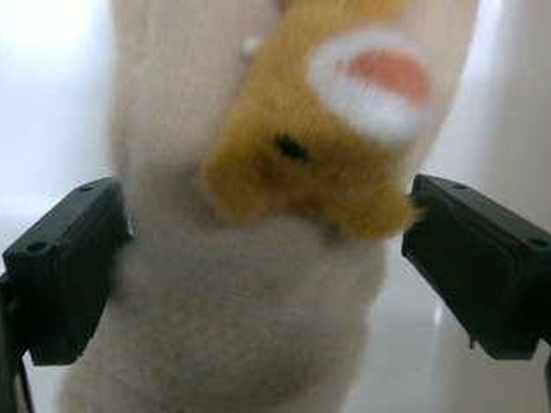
Prompt: At what distance from the camera does the cream fuzzy sock near (x=222, y=317) appear?
1) 5 cm 2) 23 cm 3) 14 cm 4) 8 cm
Response: 4) 8 cm

Prompt: Is the spot at (x=102, y=123) or the spot at (x=539, y=88) the nearer one?
1) the spot at (x=102, y=123) 2) the spot at (x=539, y=88)
Response: 1) the spot at (x=102, y=123)

Prompt: From where this photo was taken, how far away is the spot at (x=462, y=124)?
1) 7 cm 2) 3 cm 3) 14 cm 4) 2 cm
Response: 3) 14 cm

Prompt: What's the camera's distance to the spot at (x=291, y=286)?
1) 4 cm 2) 18 cm 3) 9 cm
Response: 3) 9 cm

Prompt: How far into the scene is the spot at (x=123, y=30), counting from the camera?
1) 10 cm 2) 6 cm 3) 17 cm
Response: 1) 10 cm

Prompt: What's the spatial distance between the cream fuzzy sock near (x=222, y=317) and the spot at (x=102, y=123)?
1) 4 cm 2) 7 cm
Response: 2) 7 cm

Prompt: In this picture, how far from the camera is the spot at (x=178, y=396)?
1) 9 cm 2) 5 cm
Response: 1) 9 cm

